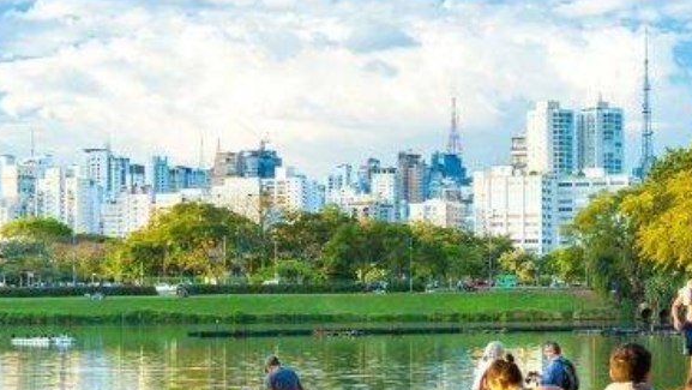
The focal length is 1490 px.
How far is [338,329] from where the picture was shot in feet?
257

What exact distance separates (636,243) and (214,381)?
36298 millimetres

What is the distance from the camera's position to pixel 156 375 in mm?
48279

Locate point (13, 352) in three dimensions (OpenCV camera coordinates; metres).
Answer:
(-13.80, 6.53, 63.12)

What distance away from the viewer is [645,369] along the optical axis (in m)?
9.42

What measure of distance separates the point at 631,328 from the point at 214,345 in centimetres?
2171

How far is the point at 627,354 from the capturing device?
31.0ft

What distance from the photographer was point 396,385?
40.8 metres

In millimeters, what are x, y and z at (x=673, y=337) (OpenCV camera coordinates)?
(13549, 5913, 61347)

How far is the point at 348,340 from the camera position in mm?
68940

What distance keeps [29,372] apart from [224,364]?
6.74 m

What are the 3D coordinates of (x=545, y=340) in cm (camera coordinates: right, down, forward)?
(887, 647, 6629)

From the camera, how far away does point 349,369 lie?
1913 inches

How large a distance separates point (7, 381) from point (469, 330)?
118ft

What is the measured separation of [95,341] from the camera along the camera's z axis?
72831 mm

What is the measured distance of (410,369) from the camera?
48.2 m
